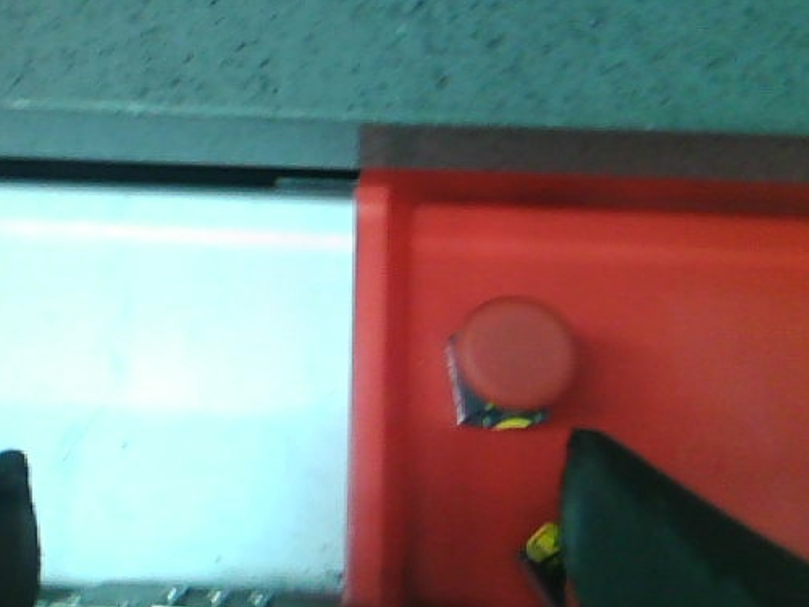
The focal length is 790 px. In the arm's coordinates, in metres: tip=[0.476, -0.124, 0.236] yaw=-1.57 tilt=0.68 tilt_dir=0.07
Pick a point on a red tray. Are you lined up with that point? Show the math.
Red tray: pixel (680, 280)
Where the gripper would land if lowered straight down: (340, 533)
Gap right in the image ≈ 0.142 m
Gap up in the image ≈ 0.096 m
Image right, in the arm's axes = (cos(yaw), sin(yaw)) = (cos(-1.57), sin(-1.57)) = (0.001, -1.000)
Image up, in the arm's axes = (-sin(yaw), cos(yaw)) = (1.000, 0.001)
Move = gap right × image right + gap up × image up = 0.142 × (0.001, -1.000) + 0.096 × (1.000, 0.001) = (0.096, -0.142) m
Goal = tip + move = (0.476, -0.124) + (0.096, -0.142) = (0.572, -0.266) m
Length of the move = √(0.096² + (-0.142)²) = 0.171 m
Lined up (within 0.02 m)? 0.171 ≥ 0.02, so no
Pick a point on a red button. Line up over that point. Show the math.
Red button: pixel (515, 344)
Where the gripper would land if lowered straight down: (340, 533)
Gap right in the image ≈ 0.059 m
Gap up in the image ≈ 0.054 m
Image right, in the arm's axes = (cos(yaw), sin(yaw)) = (cos(-1.57), sin(-1.57)) = (0.001, -1.000)
Image up, in the arm's axes = (-sin(yaw), cos(yaw)) = (1.000, 0.001)
Move = gap right × image right + gap up × image up = 0.059 × (0.001, -1.000) + 0.054 × (1.000, 0.001) = (0.054, -0.059) m
Goal = tip + move = (0.476, -0.124) + (0.054, -0.059) = (0.530, -0.183) m
Length of the move = √(0.054² + (-0.059)²) = 0.080 m
Lined up already (within 0.02 m)? 0.080 ≥ 0.02, so no
